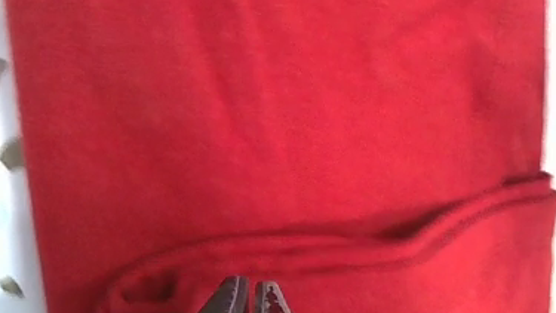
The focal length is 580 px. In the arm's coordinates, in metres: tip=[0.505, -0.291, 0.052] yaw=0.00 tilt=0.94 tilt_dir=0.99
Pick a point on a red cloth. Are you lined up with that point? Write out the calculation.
Red cloth: pixel (278, 34)
Going straight down, the gripper lands at: (196, 270)
Gap right in the image ≈ 0.031 m
Gap up in the image ≈ 0.071 m
Image right, in the arm's axes = (cos(yaw), sin(yaw)) = (cos(0.00), sin(0.00)) = (1.000, 0.000)
Image up, in the arm's axes = (-sin(yaw), cos(yaw)) = (0.000, 1.000)
Move = gap right · image right + gap up · image up = 0.031 · (1.000, 0.000) + 0.071 · (0.000, 1.000) = (0.031, 0.071) m
New position = tip + move = (0.505, -0.291) + (0.031, 0.071) = (0.536, -0.220) m
Distance to move = √(0.031² + 0.071²) = 0.077 m
Lined up (within 0.02 m)? 0.077 ≥ 0.02, so no
